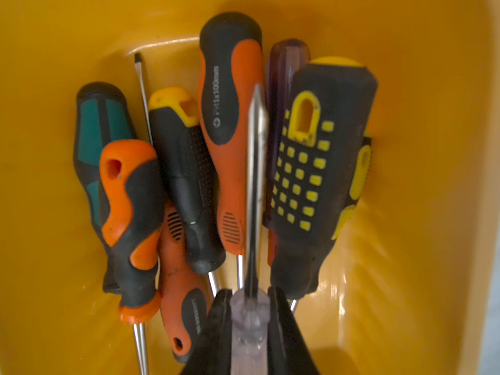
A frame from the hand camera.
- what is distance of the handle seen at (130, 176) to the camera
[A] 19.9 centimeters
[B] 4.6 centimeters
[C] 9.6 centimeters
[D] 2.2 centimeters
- [C] 9.6 centimeters
